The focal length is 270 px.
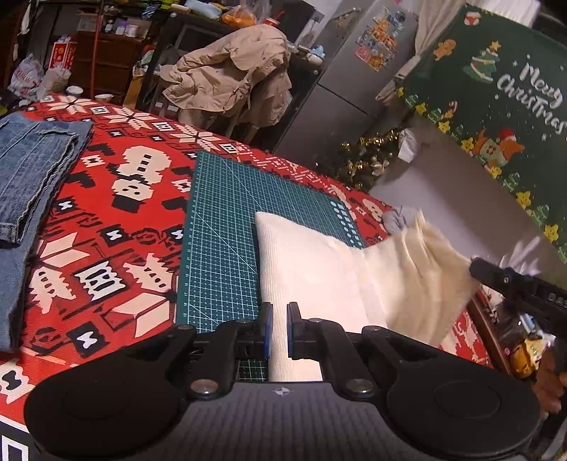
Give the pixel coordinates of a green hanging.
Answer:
(496, 106)

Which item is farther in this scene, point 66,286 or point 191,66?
point 191,66

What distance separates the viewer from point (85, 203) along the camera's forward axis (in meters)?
0.212

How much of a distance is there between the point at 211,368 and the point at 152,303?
0.151 m

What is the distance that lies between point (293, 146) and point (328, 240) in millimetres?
1486

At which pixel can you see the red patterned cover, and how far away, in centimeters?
(106, 227), 21.0 centimeters

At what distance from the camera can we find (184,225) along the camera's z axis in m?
0.265

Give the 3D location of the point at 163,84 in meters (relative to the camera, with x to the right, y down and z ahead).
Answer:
(-0.474, -0.646, 0.821)

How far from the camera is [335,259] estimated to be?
0.313 m

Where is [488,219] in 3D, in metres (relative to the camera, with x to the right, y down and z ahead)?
(0.920, -0.129, 0.914)

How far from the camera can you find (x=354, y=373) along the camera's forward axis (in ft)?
0.215

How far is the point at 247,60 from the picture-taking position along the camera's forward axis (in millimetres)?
807

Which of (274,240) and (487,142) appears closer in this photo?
(274,240)

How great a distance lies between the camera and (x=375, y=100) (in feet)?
4.811

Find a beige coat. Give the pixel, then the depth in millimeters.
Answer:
[230, 78], 865 millimeters

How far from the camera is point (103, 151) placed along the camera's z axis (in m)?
0.272

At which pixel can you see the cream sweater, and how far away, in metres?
(319, 270), 0.284 metres

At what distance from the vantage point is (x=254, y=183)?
1.322 feet

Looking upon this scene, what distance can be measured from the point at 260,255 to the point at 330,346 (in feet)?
0.638

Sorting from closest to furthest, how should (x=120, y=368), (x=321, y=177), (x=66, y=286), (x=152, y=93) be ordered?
(x=120, y=368) < (x=66, y=286) < (x=321, y=177) < (x=152, y=93)

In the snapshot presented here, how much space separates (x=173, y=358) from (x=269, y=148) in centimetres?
176.9

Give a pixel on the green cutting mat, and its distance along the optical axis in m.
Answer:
[227,227], 0.298 m
